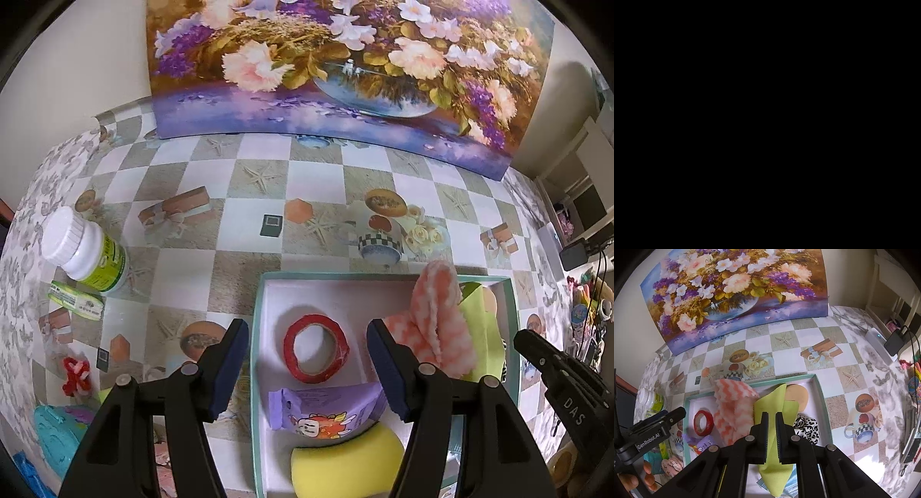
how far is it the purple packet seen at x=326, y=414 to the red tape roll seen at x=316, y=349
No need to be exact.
7 cm
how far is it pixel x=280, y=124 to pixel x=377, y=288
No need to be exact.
24 cm
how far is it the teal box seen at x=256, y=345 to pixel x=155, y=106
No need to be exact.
34 cm
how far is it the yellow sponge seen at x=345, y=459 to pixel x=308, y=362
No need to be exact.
9 cm
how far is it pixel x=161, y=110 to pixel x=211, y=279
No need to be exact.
26 cm
